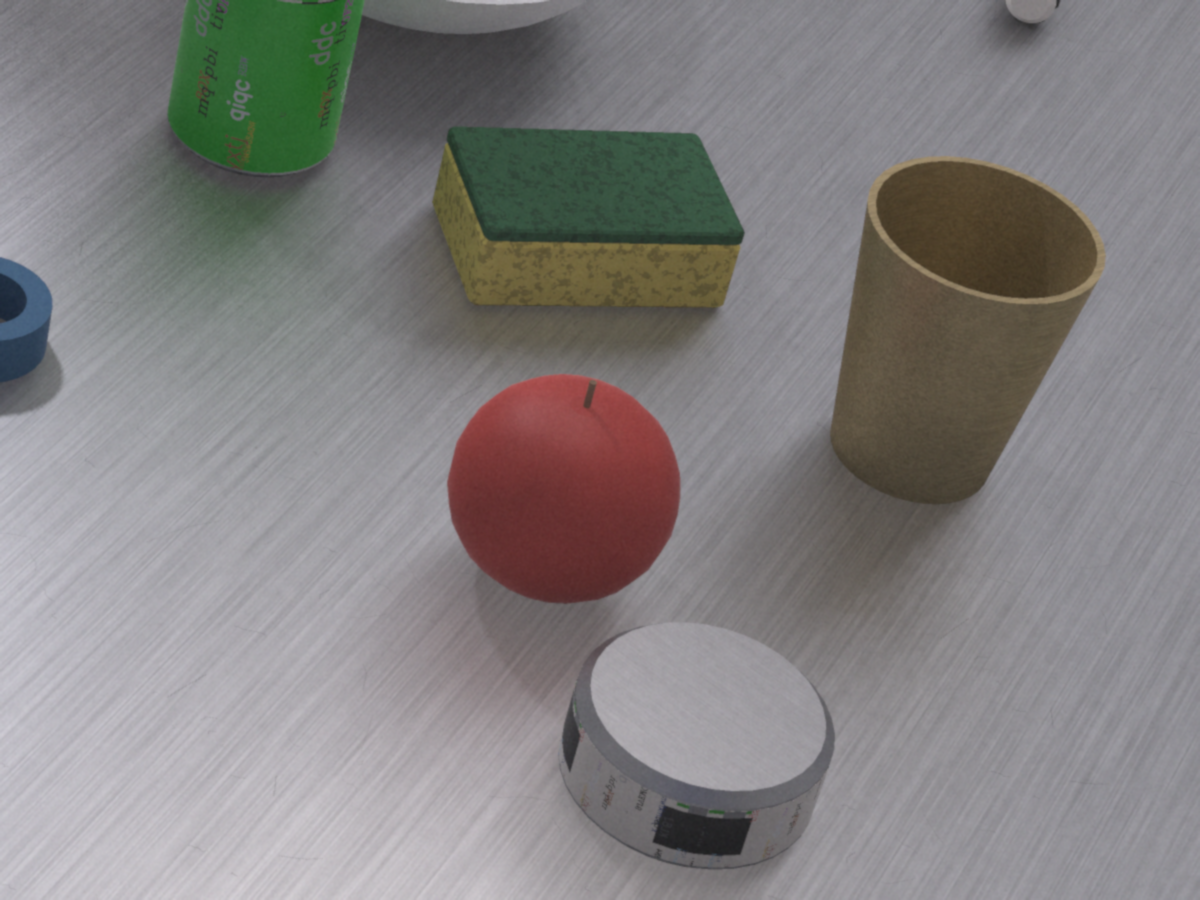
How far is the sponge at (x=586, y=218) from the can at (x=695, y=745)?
It's about 1 foot.
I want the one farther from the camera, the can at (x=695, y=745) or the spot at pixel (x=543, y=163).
The spot at pixel (x=543, y=163), by depth.
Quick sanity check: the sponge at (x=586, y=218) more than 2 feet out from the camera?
yes
